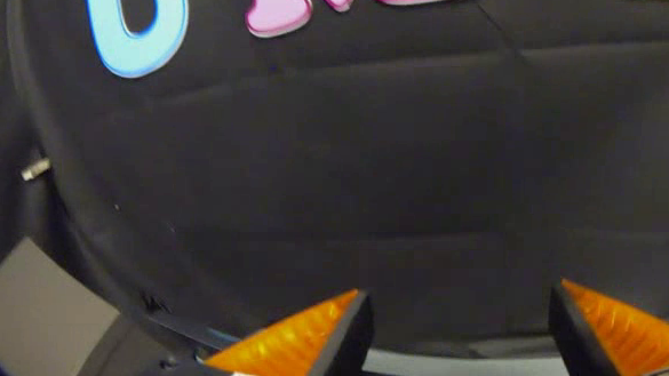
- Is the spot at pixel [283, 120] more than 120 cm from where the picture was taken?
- No.
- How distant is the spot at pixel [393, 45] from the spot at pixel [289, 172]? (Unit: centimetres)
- 30.9 cm
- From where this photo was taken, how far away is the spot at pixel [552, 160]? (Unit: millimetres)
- I'd say 475 mm.
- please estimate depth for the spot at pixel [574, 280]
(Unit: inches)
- About 23.9 in.
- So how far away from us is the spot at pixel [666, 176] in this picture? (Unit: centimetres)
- Maybe 42.1 cm.
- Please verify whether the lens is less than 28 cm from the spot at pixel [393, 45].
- No.
